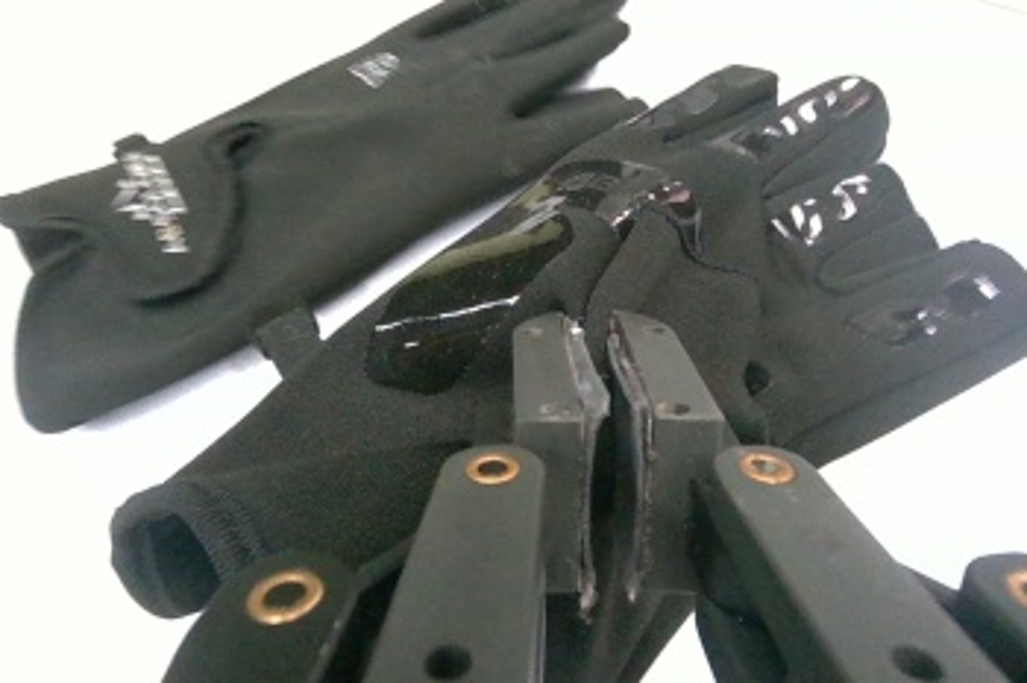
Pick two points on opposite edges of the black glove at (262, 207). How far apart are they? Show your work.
True size ≈ 19.3 cm
Edge pixels: (22, 319), (624, 40)
Size in pixels = √((624 − 22)² + (319 − 40)²) = 664 px
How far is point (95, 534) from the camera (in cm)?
14.4
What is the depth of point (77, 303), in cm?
16.2
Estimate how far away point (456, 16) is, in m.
0.213
